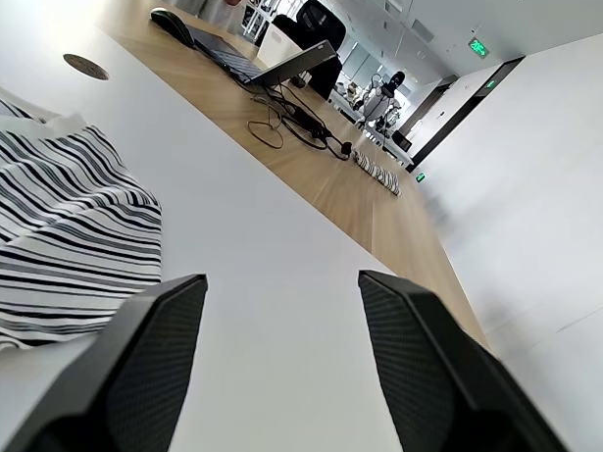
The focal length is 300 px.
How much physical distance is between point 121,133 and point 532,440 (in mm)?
375

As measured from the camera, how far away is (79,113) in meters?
0.30

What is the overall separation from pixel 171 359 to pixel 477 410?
0.222ft

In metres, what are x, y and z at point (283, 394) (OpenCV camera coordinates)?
(-0.013, 0.125, 0.213)

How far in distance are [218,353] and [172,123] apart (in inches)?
12.49

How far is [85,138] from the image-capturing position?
264 mm

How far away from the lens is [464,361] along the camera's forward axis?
0.188 ft

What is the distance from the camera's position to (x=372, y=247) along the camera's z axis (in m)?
0.54

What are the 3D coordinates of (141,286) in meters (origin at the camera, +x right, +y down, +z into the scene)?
(-0.110, 0.042, 0.201)

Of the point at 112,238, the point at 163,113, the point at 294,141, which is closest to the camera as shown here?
the point at 112,238

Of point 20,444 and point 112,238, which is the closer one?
point 20,444

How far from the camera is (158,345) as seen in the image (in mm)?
68

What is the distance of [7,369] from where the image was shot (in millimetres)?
132

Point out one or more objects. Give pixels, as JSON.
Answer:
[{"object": "laptop", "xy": [277, 68]}]

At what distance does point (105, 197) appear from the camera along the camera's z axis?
22.5cm

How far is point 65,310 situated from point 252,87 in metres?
0.77

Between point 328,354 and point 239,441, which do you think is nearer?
point 239,441

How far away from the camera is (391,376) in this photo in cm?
7.9
